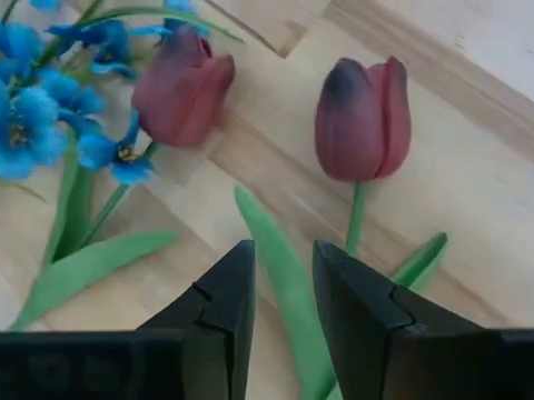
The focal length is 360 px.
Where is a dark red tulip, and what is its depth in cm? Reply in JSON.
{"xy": [364, 109], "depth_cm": 12.5}
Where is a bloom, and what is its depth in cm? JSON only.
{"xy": [10, 128], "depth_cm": 12.9}
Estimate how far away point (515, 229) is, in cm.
13.8
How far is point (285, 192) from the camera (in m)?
0.160
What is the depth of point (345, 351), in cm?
7.9
